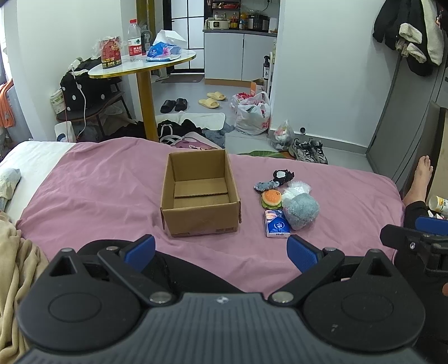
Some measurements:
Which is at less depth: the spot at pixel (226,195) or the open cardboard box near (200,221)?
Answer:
open cardboard box near (200,221)
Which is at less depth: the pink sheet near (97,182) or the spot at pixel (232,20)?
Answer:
pink sheet near (97,182)
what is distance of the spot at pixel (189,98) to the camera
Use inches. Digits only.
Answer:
80.8
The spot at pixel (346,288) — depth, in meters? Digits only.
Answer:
0.057
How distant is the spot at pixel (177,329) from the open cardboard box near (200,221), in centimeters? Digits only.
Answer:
34.9
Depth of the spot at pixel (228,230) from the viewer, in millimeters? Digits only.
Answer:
427
